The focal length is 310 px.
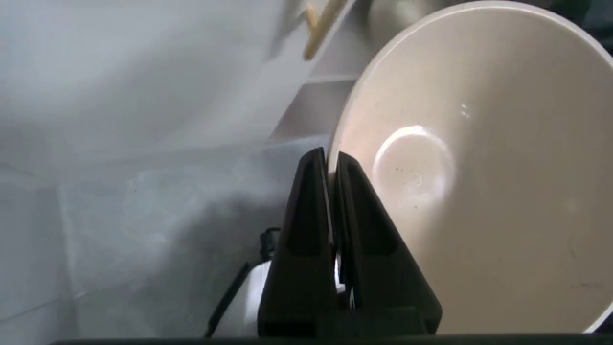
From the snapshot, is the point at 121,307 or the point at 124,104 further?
the point at 121,307

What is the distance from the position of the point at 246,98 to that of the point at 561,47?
34.7 centimetres

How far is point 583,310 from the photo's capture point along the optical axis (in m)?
0.132

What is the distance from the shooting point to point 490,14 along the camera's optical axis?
0.127 m

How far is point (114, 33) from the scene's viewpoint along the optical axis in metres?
0.234

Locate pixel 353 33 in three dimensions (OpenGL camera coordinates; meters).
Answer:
(0.072, 0.216, -0.469)

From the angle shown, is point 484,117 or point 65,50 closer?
point 484,117

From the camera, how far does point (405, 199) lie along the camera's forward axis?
177mm

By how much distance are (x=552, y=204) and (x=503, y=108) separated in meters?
0.056

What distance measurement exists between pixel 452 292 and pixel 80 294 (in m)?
0.752

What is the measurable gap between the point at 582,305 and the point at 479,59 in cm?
11.9

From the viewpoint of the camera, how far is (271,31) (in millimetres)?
284

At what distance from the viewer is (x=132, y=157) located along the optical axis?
544 mm

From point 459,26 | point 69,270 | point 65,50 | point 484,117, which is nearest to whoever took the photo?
point 459,26

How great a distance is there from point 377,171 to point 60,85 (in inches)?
11.59

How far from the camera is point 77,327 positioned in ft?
2.078

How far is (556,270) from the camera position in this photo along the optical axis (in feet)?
0.488

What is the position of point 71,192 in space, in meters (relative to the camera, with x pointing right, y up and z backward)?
(-0.502, -0.033, -0.661)

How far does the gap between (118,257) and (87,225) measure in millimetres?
93

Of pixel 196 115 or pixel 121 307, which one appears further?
pixel 121 307

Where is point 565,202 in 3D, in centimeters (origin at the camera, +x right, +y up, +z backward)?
(13.2, -1.3, -15.7)

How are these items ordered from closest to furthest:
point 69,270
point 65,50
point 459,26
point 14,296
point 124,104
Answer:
1. point 459,26
2. point 65,50
3. point 124,104
4. point 14,296
5. point 69,270

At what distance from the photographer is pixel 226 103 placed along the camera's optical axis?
0.416 m
